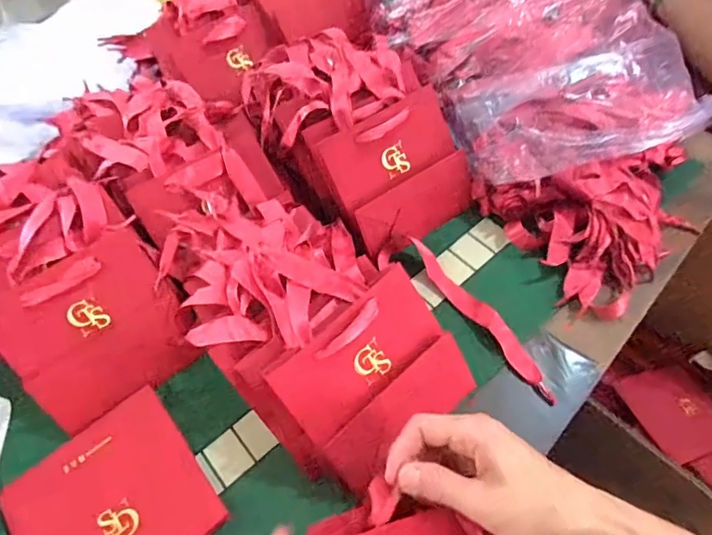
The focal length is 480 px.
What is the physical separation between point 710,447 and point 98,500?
80.1 centimetres

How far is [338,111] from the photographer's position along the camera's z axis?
18.40 inches

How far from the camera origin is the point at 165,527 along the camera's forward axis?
14.92 inches

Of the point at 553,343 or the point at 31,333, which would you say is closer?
the point at 31,333

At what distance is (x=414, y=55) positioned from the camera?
57.9 centimetres

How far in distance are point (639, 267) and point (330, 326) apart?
31.4cm

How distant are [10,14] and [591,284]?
2144 mm

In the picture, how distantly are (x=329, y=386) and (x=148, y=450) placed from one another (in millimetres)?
176

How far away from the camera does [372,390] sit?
386 mm

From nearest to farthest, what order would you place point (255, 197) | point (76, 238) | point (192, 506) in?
point (192, 506), point (76, 238), point (255, 197)

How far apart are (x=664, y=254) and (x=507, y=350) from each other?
0.629ft

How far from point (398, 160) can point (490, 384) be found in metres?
0.237

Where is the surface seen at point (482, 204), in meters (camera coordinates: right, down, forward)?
(0.137, -0.069, 0.525)

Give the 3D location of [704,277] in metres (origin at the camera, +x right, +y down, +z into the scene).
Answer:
(0.557, 0.016, 0.772)

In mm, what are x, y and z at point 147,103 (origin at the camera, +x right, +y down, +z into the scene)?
(-221, -174, 514)

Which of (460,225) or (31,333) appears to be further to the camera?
(460,225)

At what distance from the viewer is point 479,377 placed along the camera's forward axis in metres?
0.451

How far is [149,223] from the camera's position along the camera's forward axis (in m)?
0.462

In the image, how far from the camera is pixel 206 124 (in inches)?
18.98

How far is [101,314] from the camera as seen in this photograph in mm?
432

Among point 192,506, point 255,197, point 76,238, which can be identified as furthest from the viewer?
point 255,197

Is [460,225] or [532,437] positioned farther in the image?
[460,225]

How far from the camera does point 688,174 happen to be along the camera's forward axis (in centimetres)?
59.3
